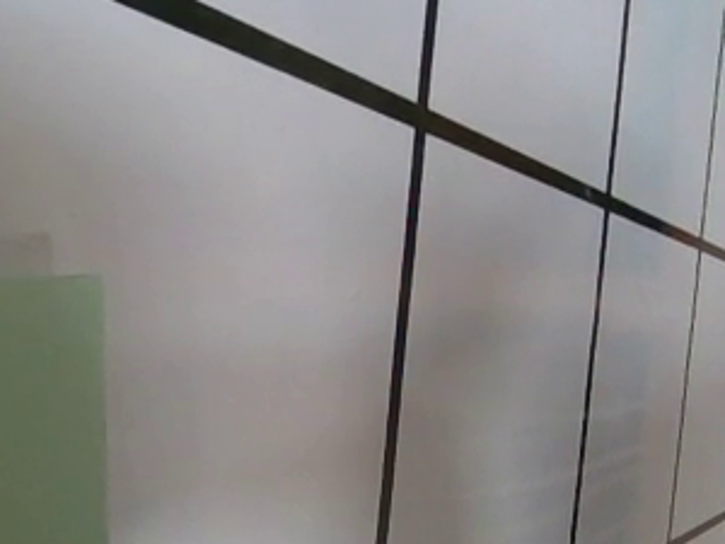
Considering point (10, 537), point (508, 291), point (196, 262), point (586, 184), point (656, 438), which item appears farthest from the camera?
point (656, 438)

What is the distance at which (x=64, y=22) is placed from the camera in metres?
0.094

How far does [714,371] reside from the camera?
369 mm

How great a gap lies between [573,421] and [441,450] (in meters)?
0.072

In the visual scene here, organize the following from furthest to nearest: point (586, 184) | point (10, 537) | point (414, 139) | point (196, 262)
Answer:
point (586, 184), point (414, 139), point (196, 262), point (10, 537)

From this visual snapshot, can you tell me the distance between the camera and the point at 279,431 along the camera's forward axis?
131 mm

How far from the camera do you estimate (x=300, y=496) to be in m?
0.136

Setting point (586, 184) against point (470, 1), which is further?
point (586, 184)

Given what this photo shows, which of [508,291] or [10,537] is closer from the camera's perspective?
[10,537]

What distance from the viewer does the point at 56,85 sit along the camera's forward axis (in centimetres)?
9.4

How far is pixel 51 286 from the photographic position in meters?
0.094

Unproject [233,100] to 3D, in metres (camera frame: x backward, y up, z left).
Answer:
(-0.119, 0.021, 0.016)

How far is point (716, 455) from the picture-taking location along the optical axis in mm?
386

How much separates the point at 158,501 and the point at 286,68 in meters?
0.059

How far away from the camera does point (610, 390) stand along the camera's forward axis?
0.857ft

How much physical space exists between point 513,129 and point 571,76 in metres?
0.033

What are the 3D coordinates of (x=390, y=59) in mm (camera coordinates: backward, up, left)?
(-152, 32, -4)

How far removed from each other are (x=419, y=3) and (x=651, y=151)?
5.39 inches

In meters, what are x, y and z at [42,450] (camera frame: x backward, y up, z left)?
(-0.094, -0.018, 0.033)

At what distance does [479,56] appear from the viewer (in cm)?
17.9

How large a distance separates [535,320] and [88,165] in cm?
13.2

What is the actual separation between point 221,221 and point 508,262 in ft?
0.299
